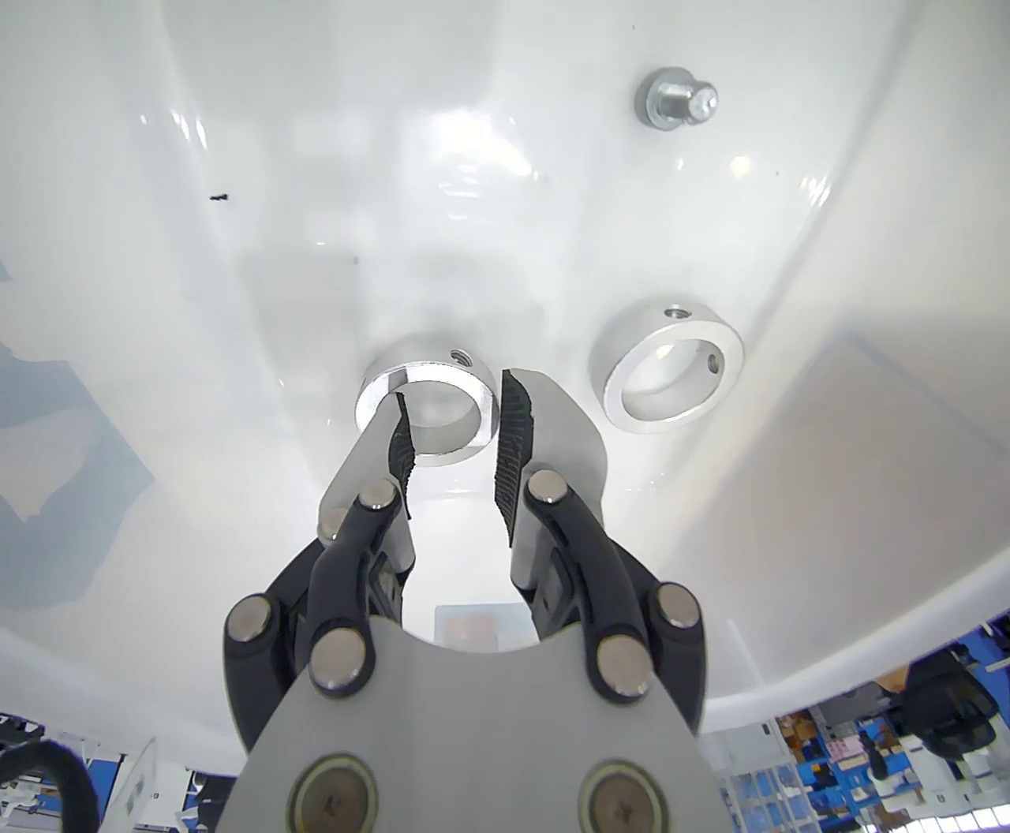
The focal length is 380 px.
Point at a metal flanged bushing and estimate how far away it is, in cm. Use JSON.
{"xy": [664, 363], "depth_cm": 14.3}
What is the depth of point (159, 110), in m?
0.081
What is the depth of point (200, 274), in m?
0.108
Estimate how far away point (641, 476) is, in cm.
18.9
